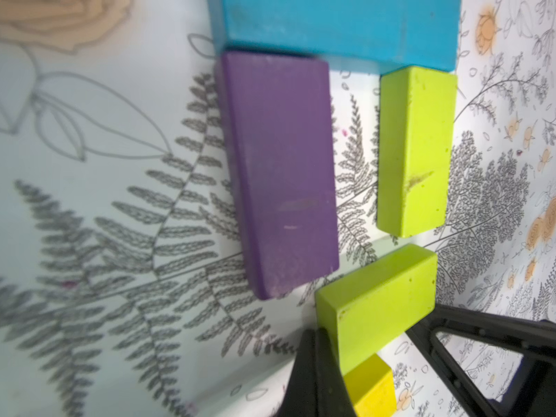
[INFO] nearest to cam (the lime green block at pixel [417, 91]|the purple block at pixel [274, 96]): The purple block.
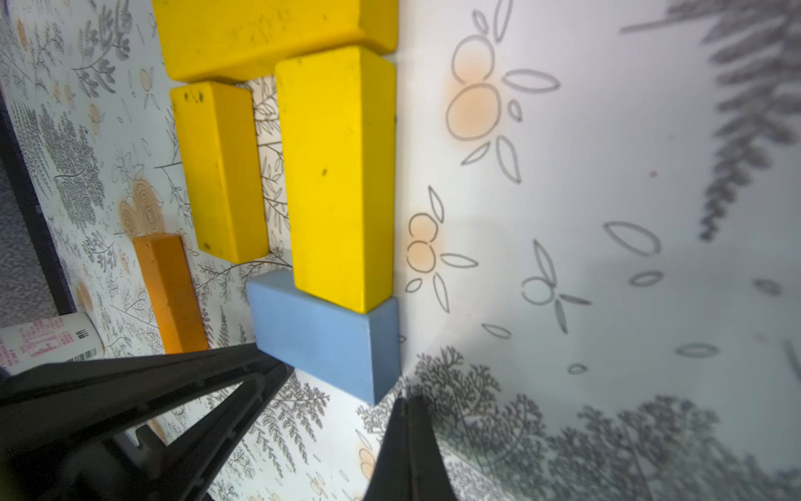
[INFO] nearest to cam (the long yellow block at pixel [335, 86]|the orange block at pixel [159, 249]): The long yellow block.
